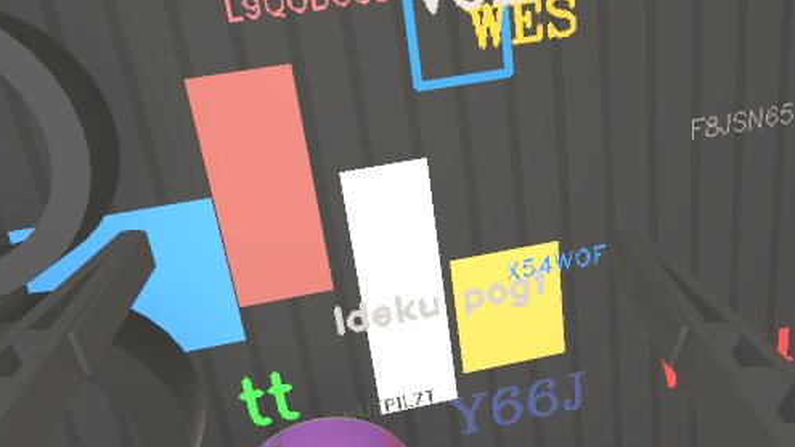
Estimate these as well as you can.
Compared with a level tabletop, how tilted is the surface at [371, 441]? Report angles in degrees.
Around 90 degrees.
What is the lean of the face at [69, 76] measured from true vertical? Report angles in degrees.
Around 0 degrees.
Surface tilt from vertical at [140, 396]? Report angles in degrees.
Around 90 degrees.
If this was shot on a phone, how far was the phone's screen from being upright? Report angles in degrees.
Around 70 degrees.
